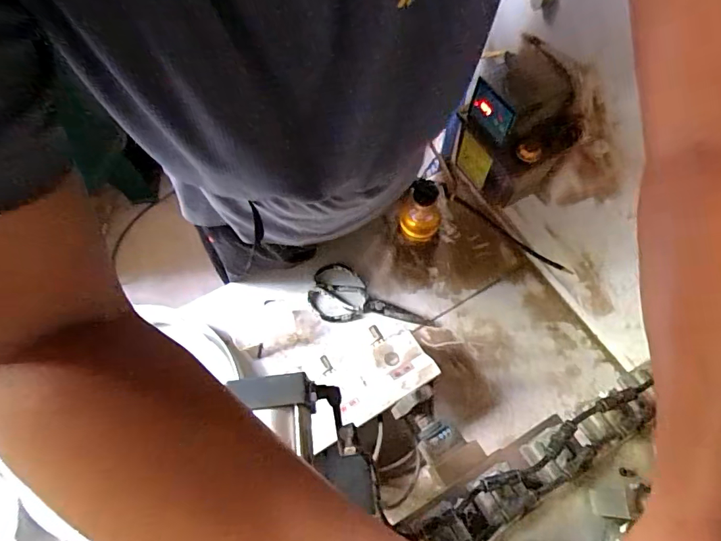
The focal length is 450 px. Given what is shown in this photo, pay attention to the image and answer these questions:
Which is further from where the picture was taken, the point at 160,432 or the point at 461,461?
the point at 461,461

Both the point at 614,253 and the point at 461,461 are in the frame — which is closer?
the point at 461,461

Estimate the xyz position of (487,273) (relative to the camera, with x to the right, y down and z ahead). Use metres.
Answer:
(0.241, 0.006, 0.855)

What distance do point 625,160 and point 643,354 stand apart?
332 millimetres

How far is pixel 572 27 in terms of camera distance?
1.765 ft

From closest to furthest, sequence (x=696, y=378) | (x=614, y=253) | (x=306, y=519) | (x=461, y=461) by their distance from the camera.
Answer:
(x=306, y=519)
(x=696, y=378)
(x=461, y=461)
(x=614, y=253)

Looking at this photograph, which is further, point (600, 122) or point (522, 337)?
point (522, 337)

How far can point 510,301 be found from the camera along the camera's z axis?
2.728ft

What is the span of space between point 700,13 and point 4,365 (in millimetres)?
354

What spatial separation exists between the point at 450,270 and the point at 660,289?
0.557m

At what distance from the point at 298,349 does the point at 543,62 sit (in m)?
0.585

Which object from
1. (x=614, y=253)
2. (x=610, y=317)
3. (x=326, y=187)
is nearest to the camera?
(x=326, y=187)

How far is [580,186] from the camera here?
0.654 meters

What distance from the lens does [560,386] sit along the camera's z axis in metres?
0.768

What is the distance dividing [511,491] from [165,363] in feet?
1.184

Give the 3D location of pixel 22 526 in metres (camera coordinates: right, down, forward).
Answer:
(-0.483, 0.367, 0.628)

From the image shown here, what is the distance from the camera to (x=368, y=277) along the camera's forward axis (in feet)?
2.792

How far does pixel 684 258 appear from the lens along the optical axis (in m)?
0.281

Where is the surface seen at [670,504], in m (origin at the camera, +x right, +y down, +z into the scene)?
(0.211, 0.159, 0.308)

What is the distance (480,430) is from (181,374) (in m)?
0.615

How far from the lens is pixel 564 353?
78.7 centimetres

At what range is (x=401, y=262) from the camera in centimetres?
86.9

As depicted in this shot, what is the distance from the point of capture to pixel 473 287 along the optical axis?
846mm
